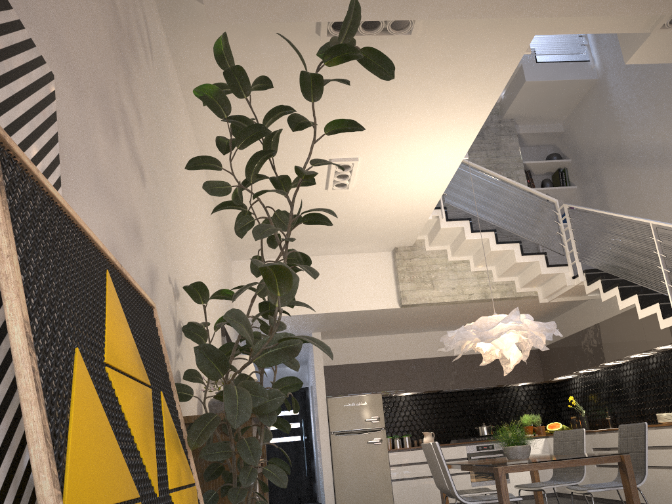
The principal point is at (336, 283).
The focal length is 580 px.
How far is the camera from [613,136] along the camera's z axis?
302 inches

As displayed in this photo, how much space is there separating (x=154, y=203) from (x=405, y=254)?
5.30 meters

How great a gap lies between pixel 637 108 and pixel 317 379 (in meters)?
5.63

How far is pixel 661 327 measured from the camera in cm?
558

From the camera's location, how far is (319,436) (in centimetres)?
881

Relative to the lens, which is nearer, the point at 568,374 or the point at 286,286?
the point at 286,286

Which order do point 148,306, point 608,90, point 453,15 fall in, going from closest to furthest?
point 148,306, point 453,15, point 608,90

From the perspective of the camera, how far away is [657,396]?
279 inches

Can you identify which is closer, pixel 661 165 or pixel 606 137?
pixel 661 165

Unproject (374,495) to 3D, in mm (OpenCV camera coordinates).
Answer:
(550, 3036, 8330)

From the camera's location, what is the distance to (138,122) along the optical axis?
2781 millimetres

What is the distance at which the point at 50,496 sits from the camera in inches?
36.9

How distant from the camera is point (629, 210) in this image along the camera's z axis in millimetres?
7445

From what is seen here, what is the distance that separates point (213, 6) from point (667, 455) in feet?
19.7

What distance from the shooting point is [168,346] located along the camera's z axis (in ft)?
10.3

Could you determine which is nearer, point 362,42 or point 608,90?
point 362,42

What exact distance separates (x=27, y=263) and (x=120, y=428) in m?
0.52

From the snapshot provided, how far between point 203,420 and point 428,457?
355 centimetres

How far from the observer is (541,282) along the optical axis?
7728 mm

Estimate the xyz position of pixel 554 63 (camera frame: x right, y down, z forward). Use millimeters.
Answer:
(2990, -3014, 7962)

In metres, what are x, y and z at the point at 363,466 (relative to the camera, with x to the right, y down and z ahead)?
(0.40, 2.64, 8.43)

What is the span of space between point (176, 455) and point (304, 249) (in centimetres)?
579

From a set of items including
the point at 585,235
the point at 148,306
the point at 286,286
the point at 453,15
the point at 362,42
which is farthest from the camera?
the point at 585,235
